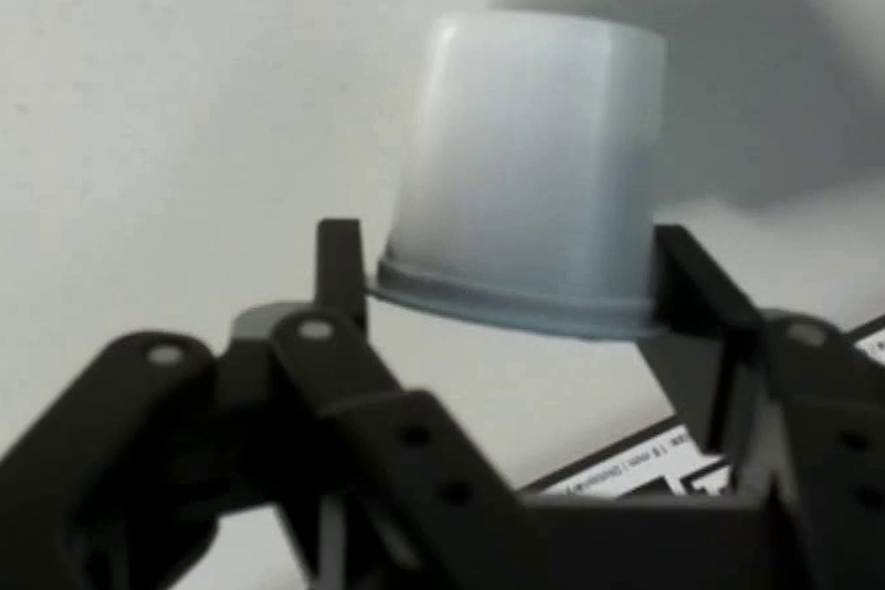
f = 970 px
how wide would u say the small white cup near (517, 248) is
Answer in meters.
0.038 m
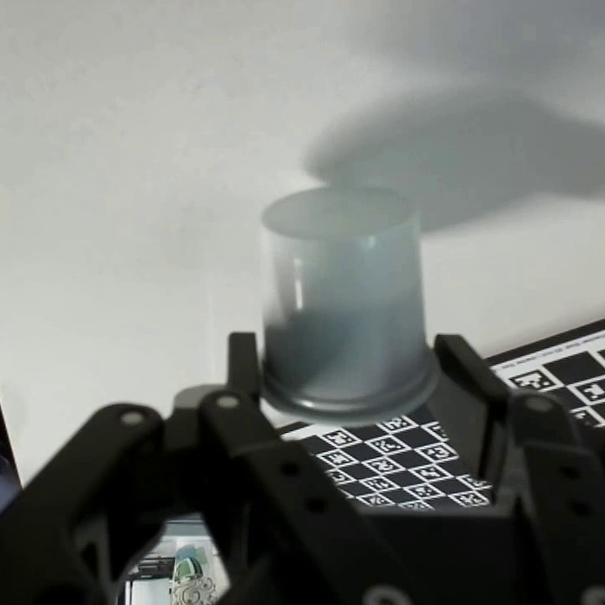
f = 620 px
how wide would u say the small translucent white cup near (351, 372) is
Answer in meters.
0.038 m
